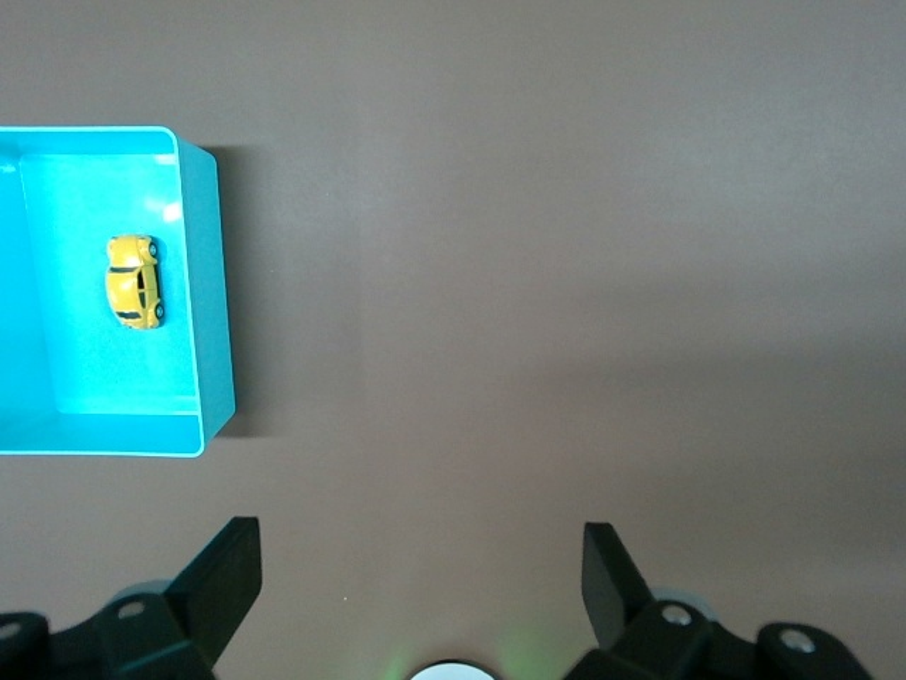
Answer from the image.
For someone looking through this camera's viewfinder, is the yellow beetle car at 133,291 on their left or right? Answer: left
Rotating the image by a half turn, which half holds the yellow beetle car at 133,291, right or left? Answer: right
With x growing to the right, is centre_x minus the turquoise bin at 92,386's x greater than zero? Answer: yes
